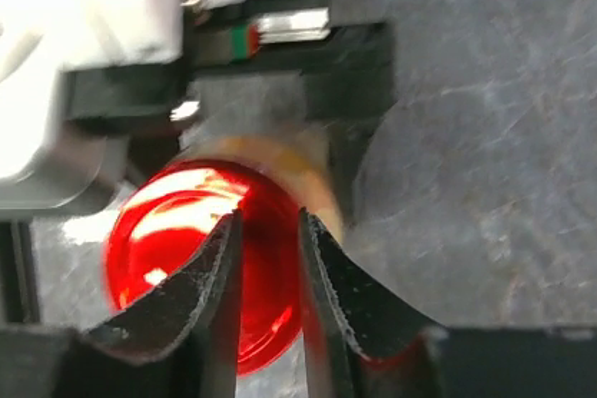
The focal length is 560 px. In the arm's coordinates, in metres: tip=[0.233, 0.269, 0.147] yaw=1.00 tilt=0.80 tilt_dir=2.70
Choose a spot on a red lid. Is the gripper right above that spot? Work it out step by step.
Red lid: at (168, 218)
Going straight down, the gripper lands at: (272, 227)
Error right in the image ≈ -0.030 m
Error up in the image ≈ 0.002 m
Image right, in the arm's axes = (cos(yaw), sin(yaw)) = (cos(1.00), sin(1.00)) = (0.540, 0.841)
Image up, in the arm's axes = (-sin(yaw), cos(yaw)) = (-0.841, 0.540)
Move = error right * image right + error up * image up = -0.030 * (0.540, 0.841) + 0.002 * (-0.841, 0.540) = (-0.018, -0.024) m
New position = tip + move = (0.233, 0.269) + (-0.018, -0.024) = (0.215, 0.245) m
Distance to move = sqrt((-0.018)^2 + (-0.024)^2) = 0.030 m
Lined up (within 0.02 m)? 0.030 >= 0.02, so no
